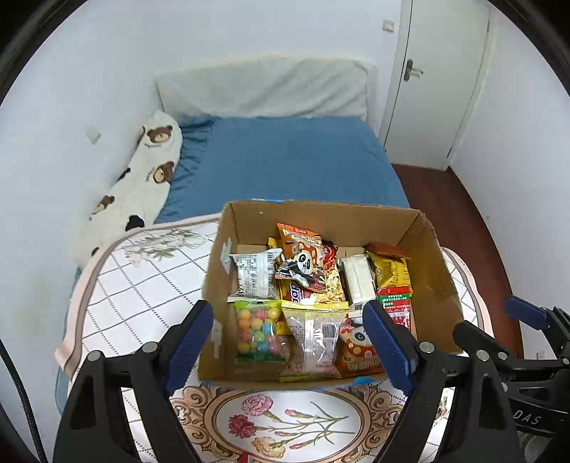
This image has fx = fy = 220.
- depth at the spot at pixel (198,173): 103.4 cm.
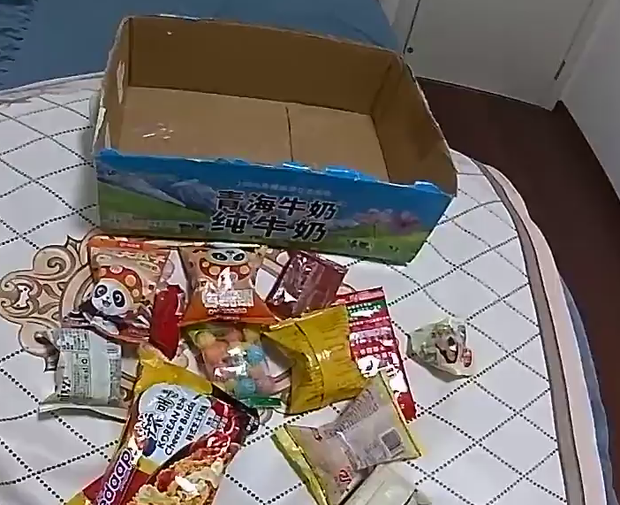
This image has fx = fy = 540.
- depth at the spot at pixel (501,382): 54.4 cm.
